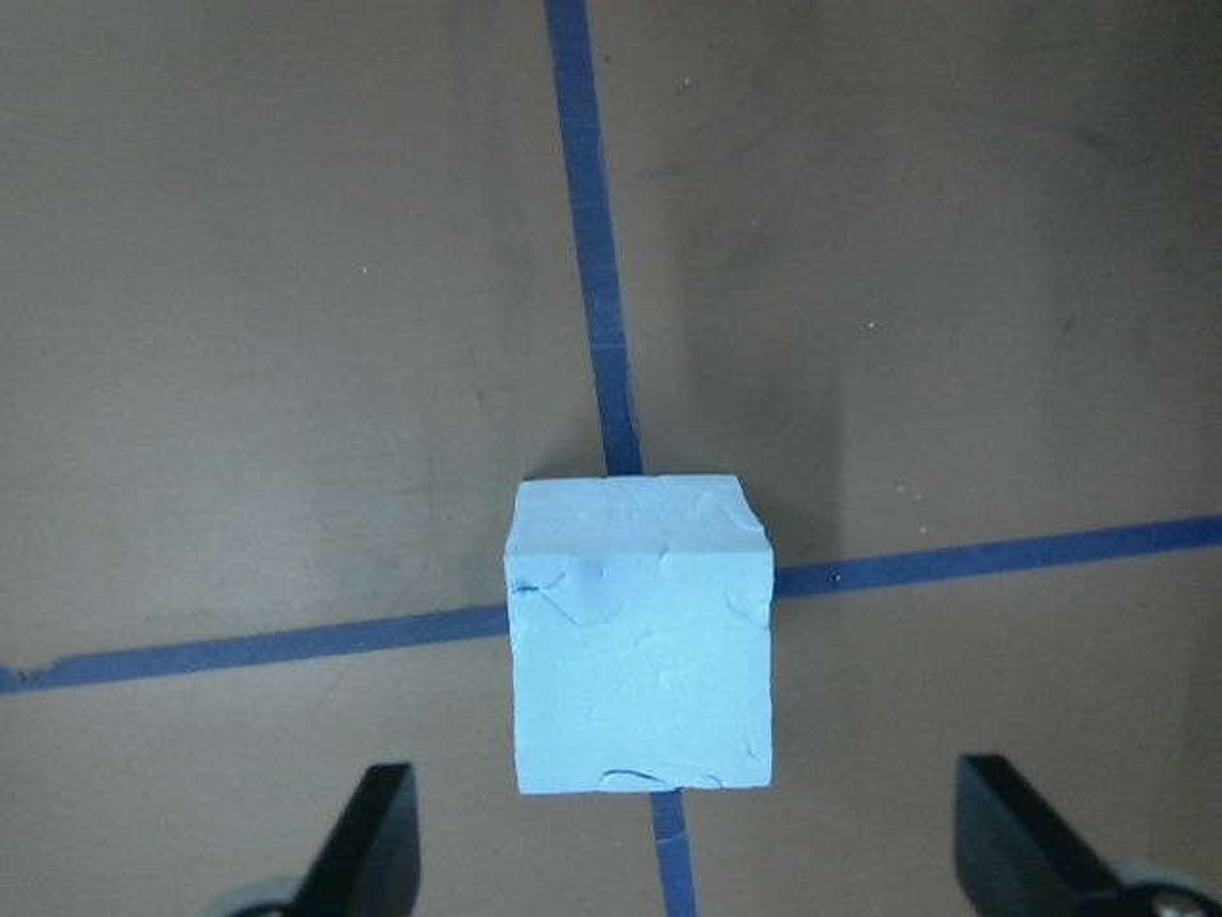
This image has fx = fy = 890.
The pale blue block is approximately 5.8 cm in width.
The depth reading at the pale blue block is 19.6 cm.
